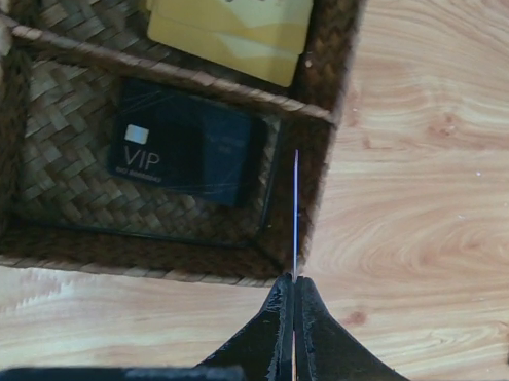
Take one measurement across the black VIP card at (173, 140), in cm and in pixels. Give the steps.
Actual size ~ 8.5 cm
Edge pixels: (115, 125), (256, 162)
Size in pixels = sqrt((256 - 115)**2 + (162 - 125)**2) = 146 px
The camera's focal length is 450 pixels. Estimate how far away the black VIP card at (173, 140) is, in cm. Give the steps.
Distance = focal length * actual size / size in pixels = 450 * 8.5 / 146 = 26.2 cm
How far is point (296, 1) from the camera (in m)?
0.260
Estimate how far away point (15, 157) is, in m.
0.230
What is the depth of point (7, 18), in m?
0.168
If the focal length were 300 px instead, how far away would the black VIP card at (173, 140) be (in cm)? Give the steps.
Distance = focal length * actual size / size in pixels = 300 * 8.5 / 146 = 17.5 cm
